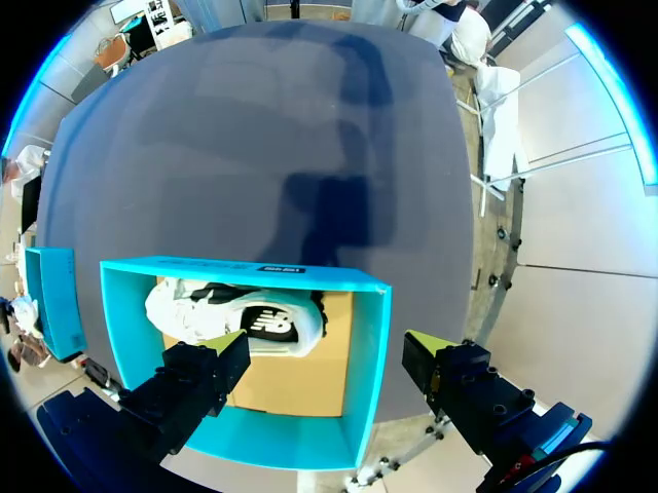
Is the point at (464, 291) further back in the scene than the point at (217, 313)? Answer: Yes
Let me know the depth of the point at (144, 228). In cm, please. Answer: Around 30.8 cm
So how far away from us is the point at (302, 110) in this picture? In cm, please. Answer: Around 32.7 cm
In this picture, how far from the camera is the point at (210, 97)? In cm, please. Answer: Around 31.1 cm
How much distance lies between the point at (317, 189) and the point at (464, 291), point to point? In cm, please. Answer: Around 33.0 cm
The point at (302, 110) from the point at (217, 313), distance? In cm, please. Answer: Around 35.0 cm
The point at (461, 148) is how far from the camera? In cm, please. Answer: Around 35.1 cm
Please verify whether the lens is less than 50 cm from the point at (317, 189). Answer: Yes
